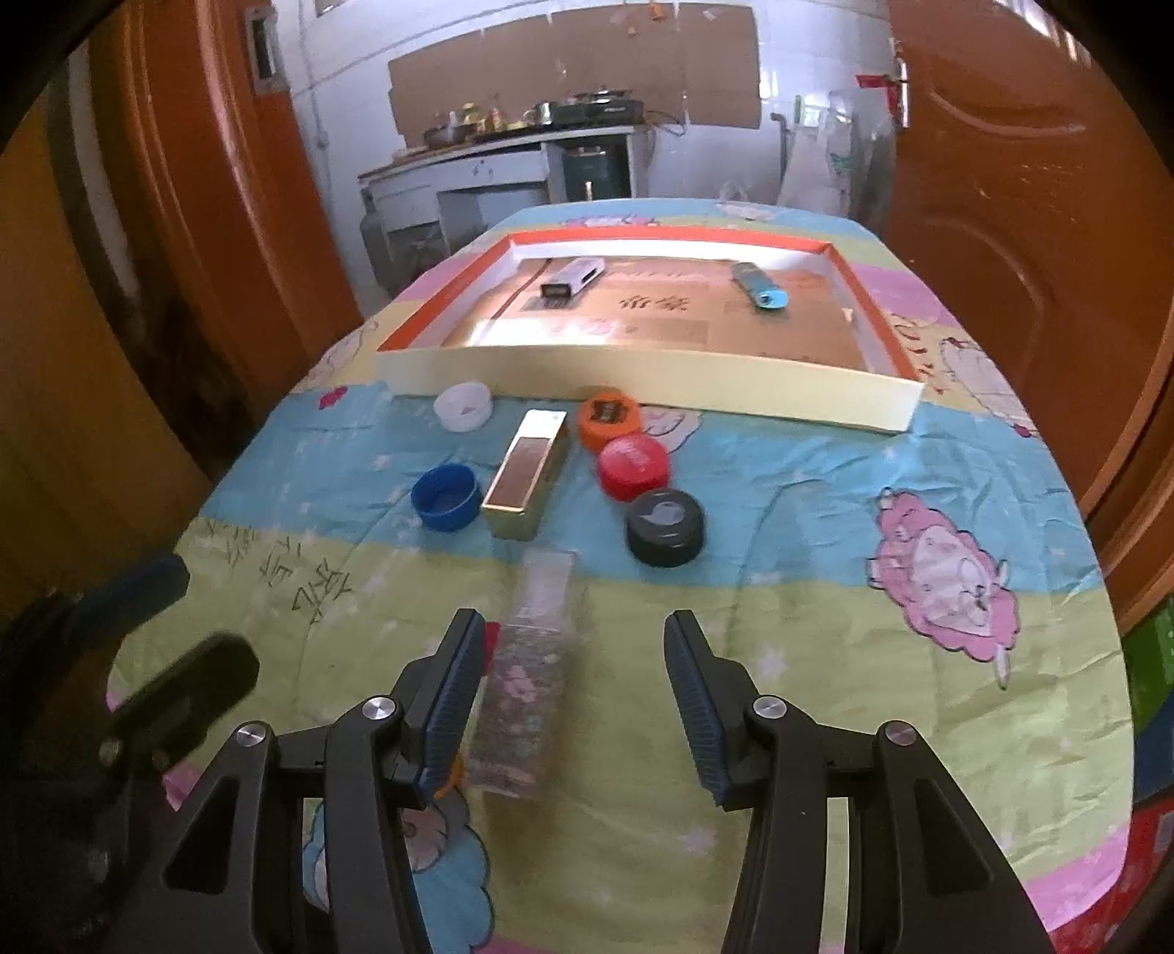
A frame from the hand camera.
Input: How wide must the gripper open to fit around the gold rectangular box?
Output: Edge to edge, the gold rectangular box spans 0.9 in.
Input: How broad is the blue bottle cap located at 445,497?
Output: To grasp the blue bottle cap located at 445,497, the gripper must open about 1.2 in.
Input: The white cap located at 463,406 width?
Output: Side to side, the width of the white cap located at 463,406 is about 1.2 in.
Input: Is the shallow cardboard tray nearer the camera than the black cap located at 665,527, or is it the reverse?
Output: Comparing the shallow cardboard tray with the black cap located at 665,527, the nearer to the camera is the black cap.
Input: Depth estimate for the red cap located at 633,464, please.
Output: The camera sees the red cap located at 633,464 at a depth of 7.1 in.
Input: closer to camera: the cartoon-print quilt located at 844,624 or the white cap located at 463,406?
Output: Of the cartoon-print quilt and the white cap located at 463,406, the lower depth value goes to the cartoon-print quilt.
